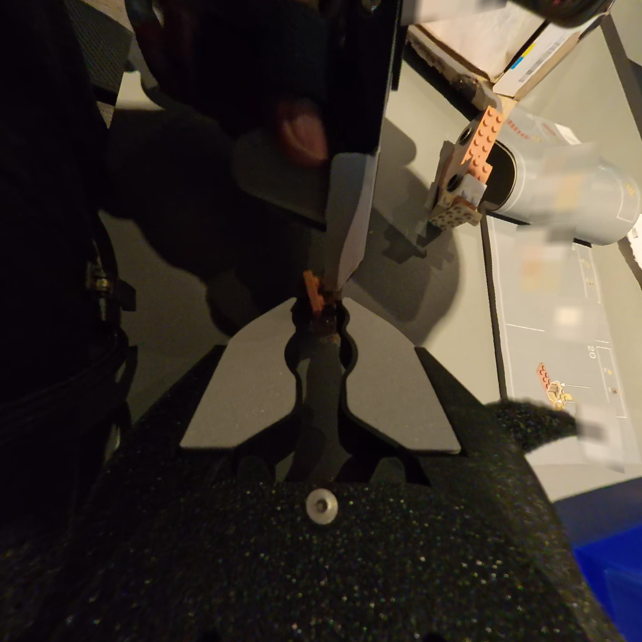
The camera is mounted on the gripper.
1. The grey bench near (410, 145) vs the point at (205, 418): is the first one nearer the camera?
No.
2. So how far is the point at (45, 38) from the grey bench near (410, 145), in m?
0.213
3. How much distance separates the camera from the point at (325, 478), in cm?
13.7
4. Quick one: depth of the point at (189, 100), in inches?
4.4
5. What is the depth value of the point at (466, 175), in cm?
17.6
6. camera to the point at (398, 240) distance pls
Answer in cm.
19.0
